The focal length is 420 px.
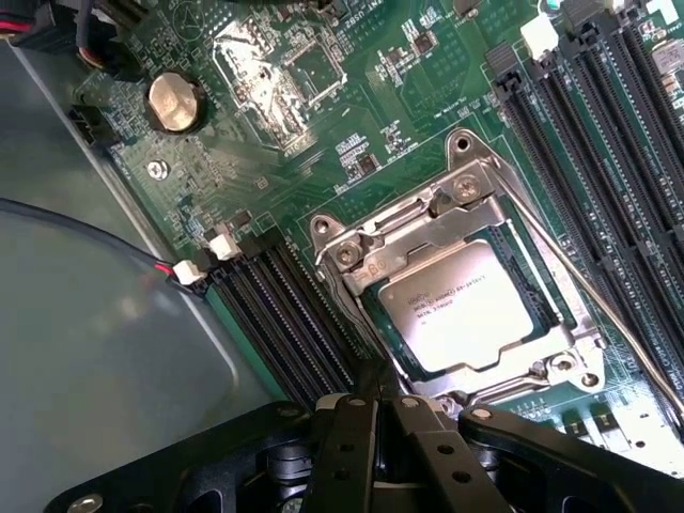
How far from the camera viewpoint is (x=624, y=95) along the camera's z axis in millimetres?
119

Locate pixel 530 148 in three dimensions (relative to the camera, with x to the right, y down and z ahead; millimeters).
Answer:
(59, -35, 130)

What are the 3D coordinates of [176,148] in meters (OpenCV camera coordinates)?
(-0.064, -0.044, 0.163)

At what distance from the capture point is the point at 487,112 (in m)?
0.132

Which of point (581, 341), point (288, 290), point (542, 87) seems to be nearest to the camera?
point (542, 87)

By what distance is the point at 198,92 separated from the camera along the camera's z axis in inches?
5.92

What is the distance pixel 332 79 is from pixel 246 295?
3.49 inches

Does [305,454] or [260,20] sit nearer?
[305,454]

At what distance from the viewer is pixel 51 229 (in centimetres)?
13.8

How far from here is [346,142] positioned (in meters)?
0.146

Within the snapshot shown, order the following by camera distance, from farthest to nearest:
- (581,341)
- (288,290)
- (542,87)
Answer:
(288,290) > (581,341) > (542,87)

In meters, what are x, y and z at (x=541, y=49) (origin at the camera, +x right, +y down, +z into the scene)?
(0.052, -0.055, 0.108)

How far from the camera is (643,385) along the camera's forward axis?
0.478ft

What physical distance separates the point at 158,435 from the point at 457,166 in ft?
0.434

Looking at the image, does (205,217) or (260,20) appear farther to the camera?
(205,217)

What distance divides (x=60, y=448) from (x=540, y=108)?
0.546ft

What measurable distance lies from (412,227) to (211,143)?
82 millimetres

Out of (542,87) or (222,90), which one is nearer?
(542,87)

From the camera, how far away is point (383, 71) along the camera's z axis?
0.447ft

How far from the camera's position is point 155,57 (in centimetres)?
15.4

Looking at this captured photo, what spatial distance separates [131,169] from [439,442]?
155 millimetres

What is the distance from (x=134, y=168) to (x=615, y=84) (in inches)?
6.74

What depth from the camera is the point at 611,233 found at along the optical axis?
131 millimetres
